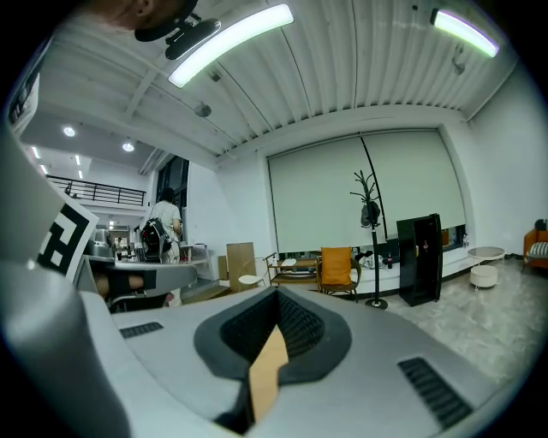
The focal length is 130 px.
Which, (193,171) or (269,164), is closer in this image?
(269,164)

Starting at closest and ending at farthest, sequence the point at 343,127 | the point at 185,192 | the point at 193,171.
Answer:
the point at 343,127 → the point at 193,171 → the point at 185,192

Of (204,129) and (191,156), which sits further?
(191,156)

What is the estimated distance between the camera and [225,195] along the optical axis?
2404 millimetres

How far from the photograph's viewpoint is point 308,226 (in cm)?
198.1

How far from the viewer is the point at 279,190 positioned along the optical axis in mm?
2201

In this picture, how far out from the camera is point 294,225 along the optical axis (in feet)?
6.802

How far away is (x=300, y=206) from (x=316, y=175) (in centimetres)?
56.8

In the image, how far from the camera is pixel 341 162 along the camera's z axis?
1.814m

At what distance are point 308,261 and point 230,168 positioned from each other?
2212mm

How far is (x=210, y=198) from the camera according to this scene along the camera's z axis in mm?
2576

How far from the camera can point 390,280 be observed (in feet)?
4.306

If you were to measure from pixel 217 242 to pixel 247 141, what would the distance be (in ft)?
6.762

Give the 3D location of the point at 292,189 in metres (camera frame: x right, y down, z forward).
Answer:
(0.257, -0.547, 2.110)

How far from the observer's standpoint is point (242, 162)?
229.6cm

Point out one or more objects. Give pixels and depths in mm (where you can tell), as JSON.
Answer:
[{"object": "coat stand", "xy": [370, 214], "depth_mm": 1324}, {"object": "black cabinet", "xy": [419, 256]}, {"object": "orange chair", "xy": [336, 267], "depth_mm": 1469}]

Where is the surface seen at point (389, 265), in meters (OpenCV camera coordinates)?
(1.557, 0.605, 1.410)

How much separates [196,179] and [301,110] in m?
2.764
